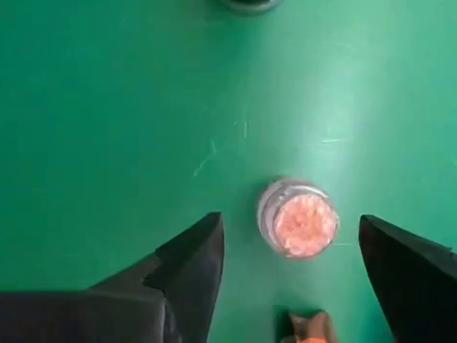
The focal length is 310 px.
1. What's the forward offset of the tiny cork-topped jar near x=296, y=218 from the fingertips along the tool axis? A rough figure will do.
The remaining forward travel before the fingers are even with the tiny cork-topped jar near x=296, y=218 is 4 centimeters.
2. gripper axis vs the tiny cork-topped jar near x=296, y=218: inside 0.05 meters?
yes
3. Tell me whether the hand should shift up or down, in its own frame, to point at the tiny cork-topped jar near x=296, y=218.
To aim directly at the tiny cork-topped jar near x=296, y=218, the end effector must shift, in its own frame, down.
